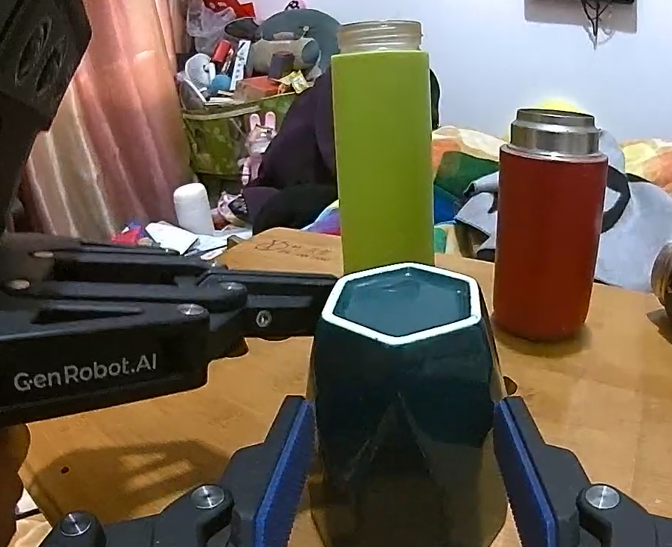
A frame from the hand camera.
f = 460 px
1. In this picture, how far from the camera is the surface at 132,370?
93 millimeters.
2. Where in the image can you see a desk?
670,458
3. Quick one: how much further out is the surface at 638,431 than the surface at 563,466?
90 millimeters.
